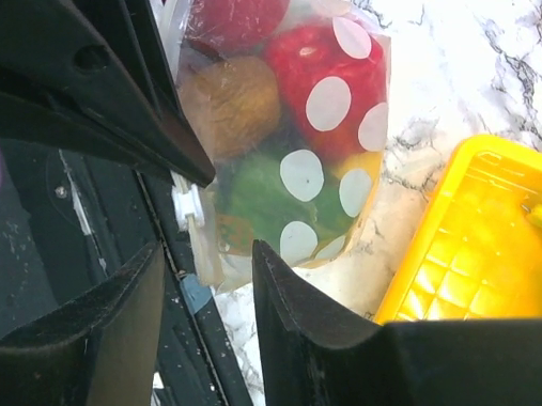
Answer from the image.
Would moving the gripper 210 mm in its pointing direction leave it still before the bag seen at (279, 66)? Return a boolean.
false
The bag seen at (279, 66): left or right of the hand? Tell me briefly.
Relative to the end effector, the bag seen at (279, 66) falls on the right.
